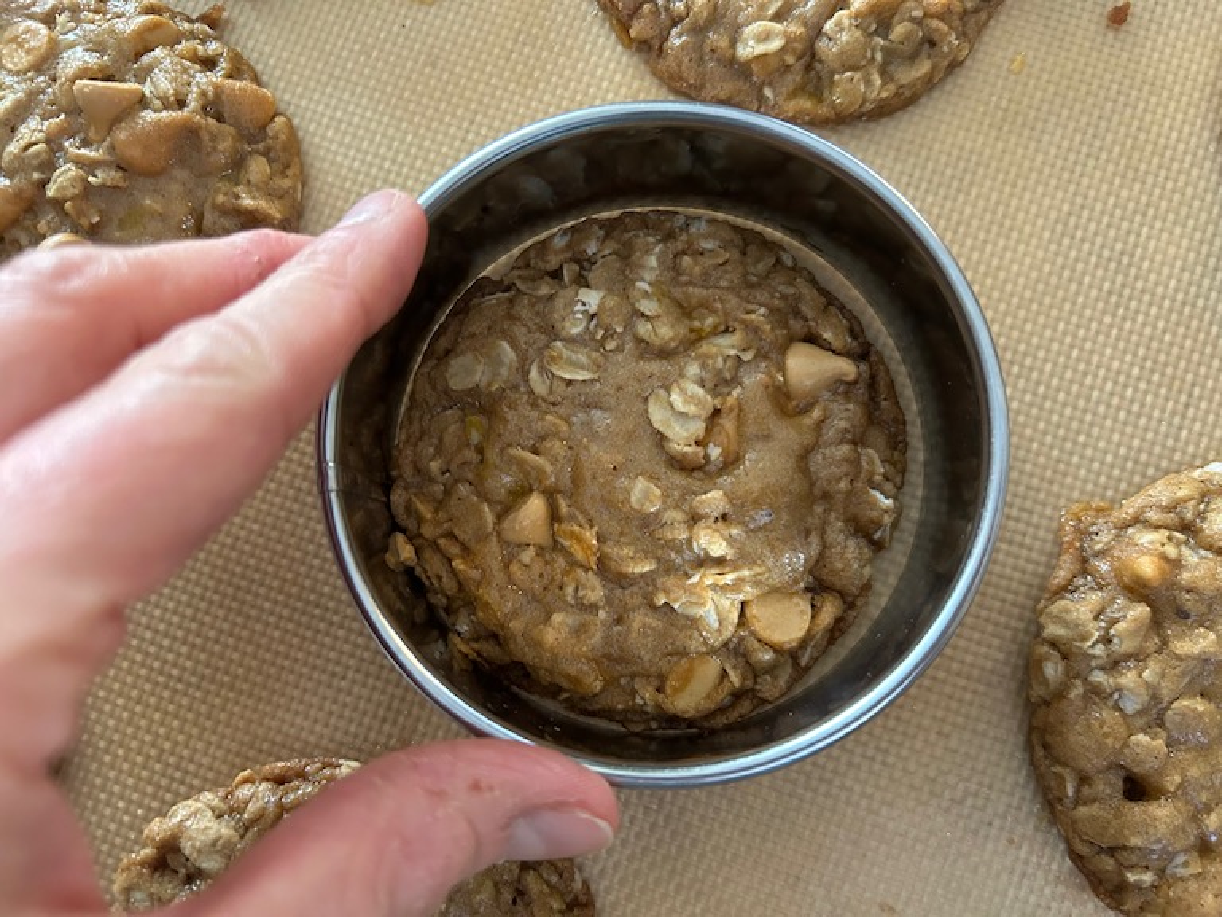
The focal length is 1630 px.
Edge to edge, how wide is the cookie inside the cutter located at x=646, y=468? around 7.6 cm
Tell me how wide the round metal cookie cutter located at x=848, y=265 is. around 10.3 cm
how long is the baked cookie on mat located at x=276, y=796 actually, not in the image around 6.7 cm
